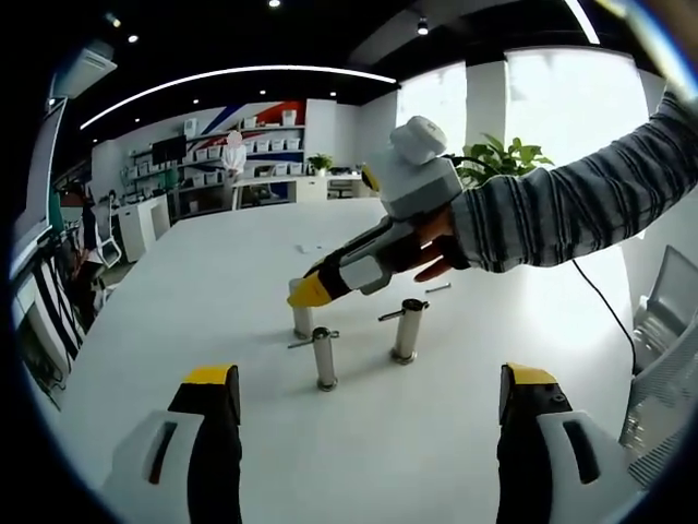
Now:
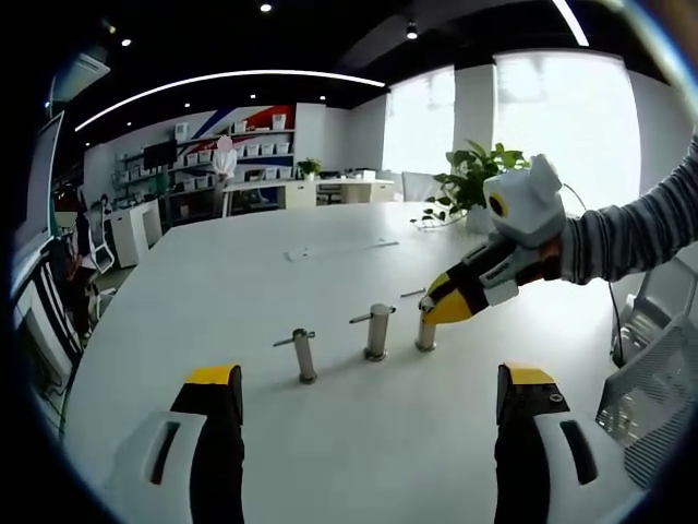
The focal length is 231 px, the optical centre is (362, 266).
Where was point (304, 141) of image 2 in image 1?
[315, 137]
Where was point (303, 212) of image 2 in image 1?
[315, 206]
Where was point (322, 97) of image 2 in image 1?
[332, 93]
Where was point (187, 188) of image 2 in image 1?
[196, 183]
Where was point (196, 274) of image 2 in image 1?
[204, 267]
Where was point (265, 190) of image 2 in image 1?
[275, 185]
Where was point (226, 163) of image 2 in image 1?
[235, 158]
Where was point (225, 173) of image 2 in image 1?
[234, 168]
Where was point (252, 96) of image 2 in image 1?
[261, 92]
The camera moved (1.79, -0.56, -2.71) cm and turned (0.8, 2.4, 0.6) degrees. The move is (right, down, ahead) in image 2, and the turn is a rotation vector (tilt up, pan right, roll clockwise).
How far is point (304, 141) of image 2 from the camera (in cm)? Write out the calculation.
Same point in image 1: (315, 137)
Lens distortion: too large to triangulate
Estimated depth ≈ 464.5 cm
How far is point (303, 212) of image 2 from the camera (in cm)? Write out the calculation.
Same point in image 1: (315, 206)
Lens distortion: small
Without the rotation = (315, 206) rotated by (-0.8, -2.4, -0.6) degrees = (304, 209)
Disparity in y = 209 − 212 = -3 px, too small to triangulate
Estimated depth ≈ 96.0 cm
